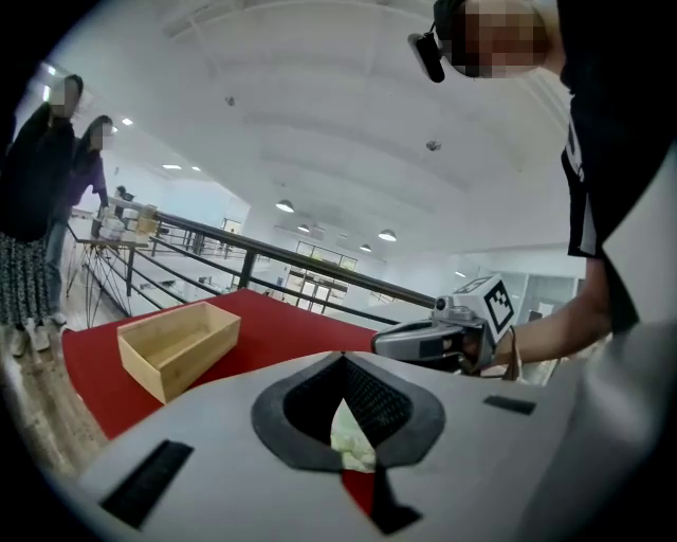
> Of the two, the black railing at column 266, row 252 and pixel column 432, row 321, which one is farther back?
black railing at column 266, row 252
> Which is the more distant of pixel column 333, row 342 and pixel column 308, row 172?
pixel column 308, row 172
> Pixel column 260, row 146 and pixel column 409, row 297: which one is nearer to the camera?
pixel column 409, row 297
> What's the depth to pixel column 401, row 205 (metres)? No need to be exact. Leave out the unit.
4.3
